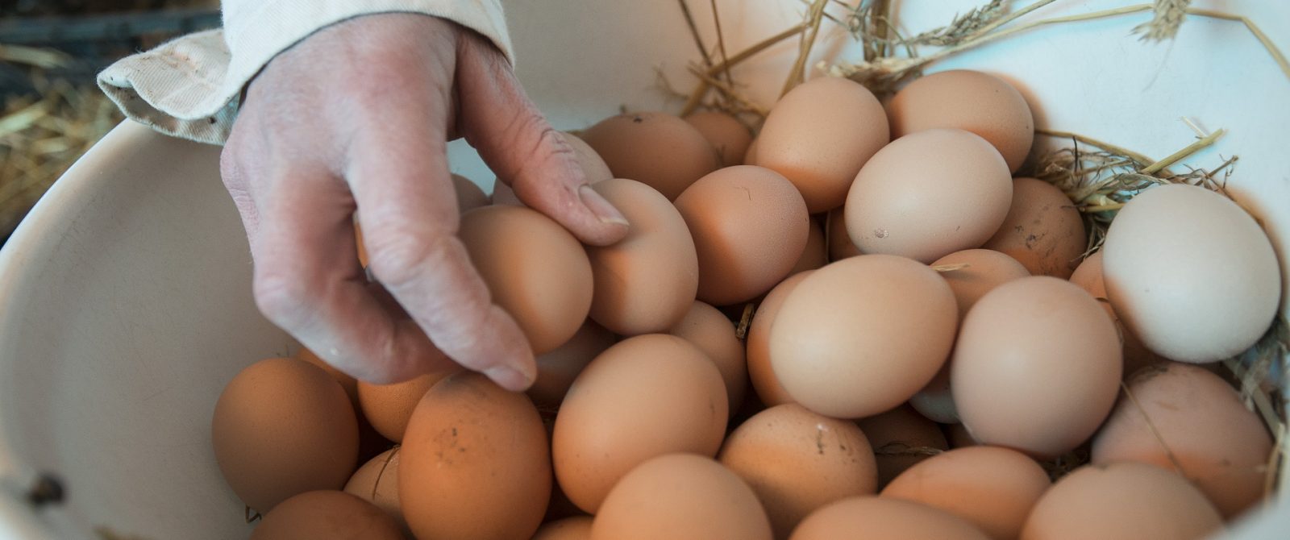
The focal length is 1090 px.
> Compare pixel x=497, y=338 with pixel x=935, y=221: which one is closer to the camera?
pixel x=497, y=338
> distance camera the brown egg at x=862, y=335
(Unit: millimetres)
303
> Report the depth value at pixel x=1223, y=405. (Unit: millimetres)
299
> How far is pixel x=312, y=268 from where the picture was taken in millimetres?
270
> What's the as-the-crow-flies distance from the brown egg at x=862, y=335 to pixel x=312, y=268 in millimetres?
147
